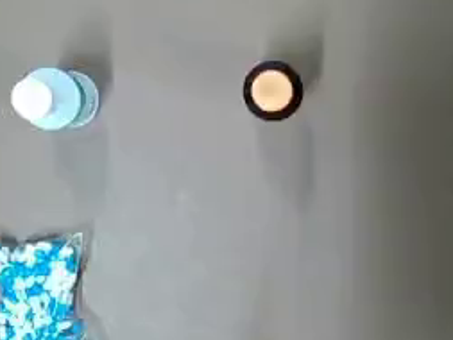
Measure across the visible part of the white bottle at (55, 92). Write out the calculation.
Actual size ≈ 4.5 cm
Edge pixels: (55, 68), (55, 129)
Size in pixels = 129 − 68 = 61 px
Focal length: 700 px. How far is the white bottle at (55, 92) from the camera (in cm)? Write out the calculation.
Distance from the camera = focal length × actual size ÷ size in pixels = 700 × 4.5 ÷ 61 = 51.6 cm
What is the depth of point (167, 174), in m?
0.596
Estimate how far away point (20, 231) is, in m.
0.605
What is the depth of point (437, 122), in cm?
58.6
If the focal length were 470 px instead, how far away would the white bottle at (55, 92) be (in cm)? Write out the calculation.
Distance from the camera = focal length × actual size ÷ size in pixels = 470 × 4.5 ÷ 61 = 34.7 cm
